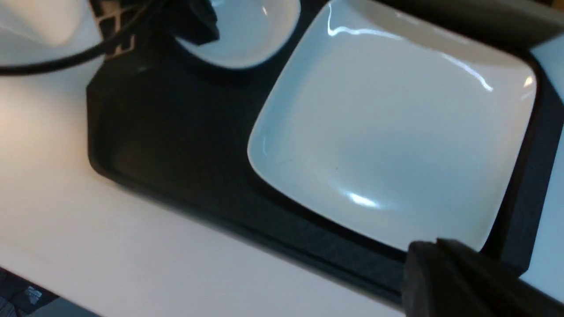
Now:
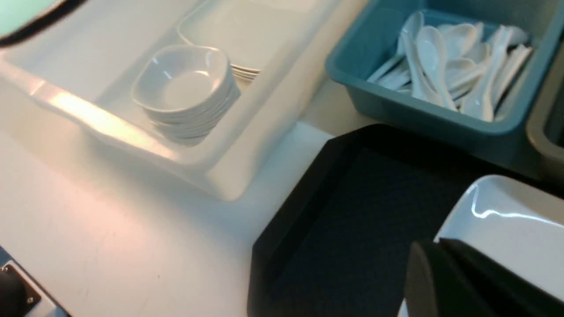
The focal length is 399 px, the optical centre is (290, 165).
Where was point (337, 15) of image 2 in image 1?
out of view
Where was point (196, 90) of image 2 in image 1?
out of view
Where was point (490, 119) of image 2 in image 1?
out of view
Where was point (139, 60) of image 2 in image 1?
out of view
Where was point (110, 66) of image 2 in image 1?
out of view
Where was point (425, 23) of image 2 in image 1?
out of view
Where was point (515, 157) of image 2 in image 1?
out of view
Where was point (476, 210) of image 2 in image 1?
[328, 28]
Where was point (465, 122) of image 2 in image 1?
out of view
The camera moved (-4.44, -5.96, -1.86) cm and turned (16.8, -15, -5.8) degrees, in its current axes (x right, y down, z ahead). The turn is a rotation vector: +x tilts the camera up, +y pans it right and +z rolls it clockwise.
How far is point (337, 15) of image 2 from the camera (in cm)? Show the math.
In image 1: out of view, so can't triangulate
Estimated depth ≈ 50.2 cm
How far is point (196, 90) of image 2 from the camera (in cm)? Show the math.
In image 1: out of view, so can't triangulate
Estimated depth ≈ 52.9 cm
